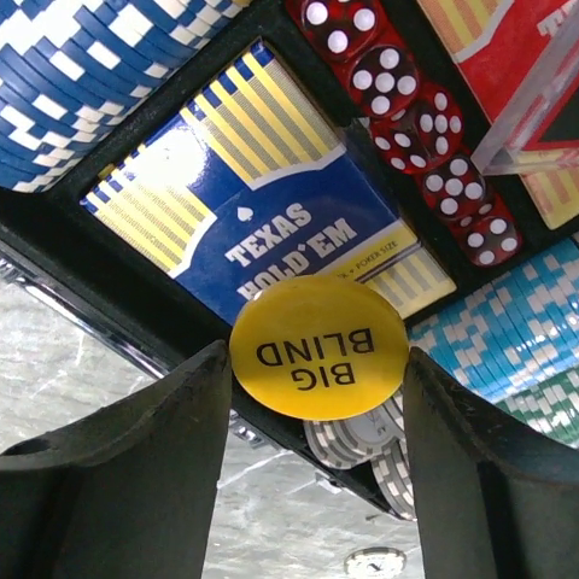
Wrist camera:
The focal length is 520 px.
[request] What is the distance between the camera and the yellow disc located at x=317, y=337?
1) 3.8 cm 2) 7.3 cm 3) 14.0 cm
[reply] 3
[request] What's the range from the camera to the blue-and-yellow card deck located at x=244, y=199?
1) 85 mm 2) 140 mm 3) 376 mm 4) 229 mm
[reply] 2
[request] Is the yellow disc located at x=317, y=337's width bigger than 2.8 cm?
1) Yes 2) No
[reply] 1
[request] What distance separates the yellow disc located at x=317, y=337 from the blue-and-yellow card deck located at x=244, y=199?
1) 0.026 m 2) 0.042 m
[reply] 2
